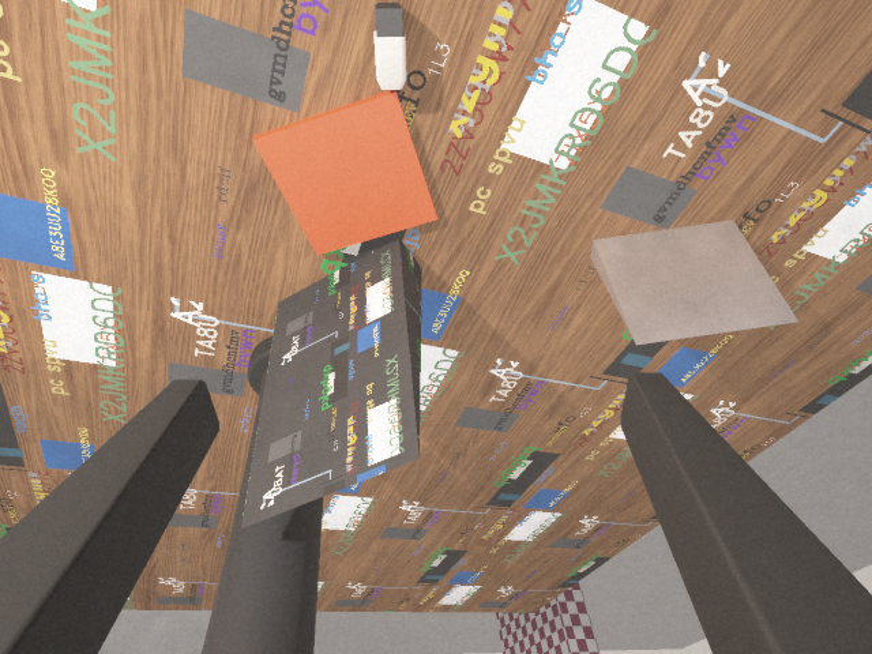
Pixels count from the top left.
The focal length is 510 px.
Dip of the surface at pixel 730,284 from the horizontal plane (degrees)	80
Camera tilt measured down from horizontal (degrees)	45
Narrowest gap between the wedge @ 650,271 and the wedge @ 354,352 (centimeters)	14.4
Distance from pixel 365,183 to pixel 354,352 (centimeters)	12.0
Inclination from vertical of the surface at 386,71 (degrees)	88
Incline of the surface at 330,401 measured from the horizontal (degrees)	90
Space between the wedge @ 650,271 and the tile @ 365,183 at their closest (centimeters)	13.4
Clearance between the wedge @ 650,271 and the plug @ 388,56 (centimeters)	20.2
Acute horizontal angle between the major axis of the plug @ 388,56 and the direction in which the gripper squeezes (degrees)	87
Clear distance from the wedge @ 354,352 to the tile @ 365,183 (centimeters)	1.0
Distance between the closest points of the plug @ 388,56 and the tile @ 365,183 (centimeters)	0.4
